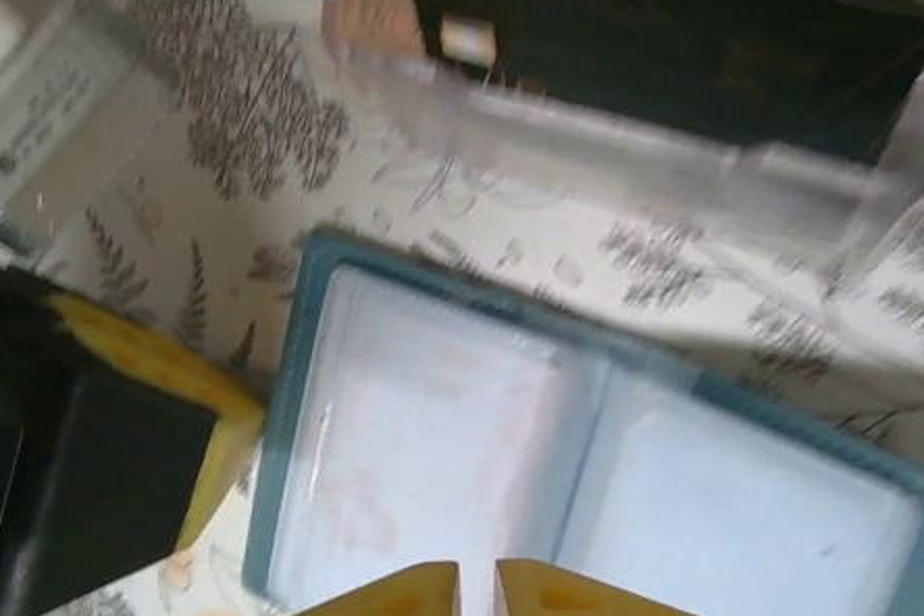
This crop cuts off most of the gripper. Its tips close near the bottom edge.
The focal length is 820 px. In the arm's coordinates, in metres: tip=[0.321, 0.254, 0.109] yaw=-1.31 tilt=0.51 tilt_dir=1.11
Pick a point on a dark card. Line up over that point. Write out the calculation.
Dark card: pixel (727, 46)
Going straight down, the gripper lands at: (626, 413)
Gap right in the image ≈ 0.021 m
Gap up in the image ≈ 0.068 m
Image right, in the arm's axes = (cos(yaw), sin(yaw)) = (cos(-1.31), sin(-1.31)) = (0.258, -0.966)
Image up, in the arm's axes = (-sin(yaw), cos(yaw)) = (0.966, 0.258)
Move = gap right × image right + gap up × image up = 0.021 × (0.258, -0.966) + 0.068 × (0.966, 0.258) = (0.071, -0.003) m
New position = tip + move = (0.321, 0.254) + (0.071, -0.003) = (0.392, 0.251) m
Length of the move = √(0.071² + (-0.003)²) = 0.071 m
Lined up before moving (within 0.02 m)? 0.071 ≥ 0.02, so no
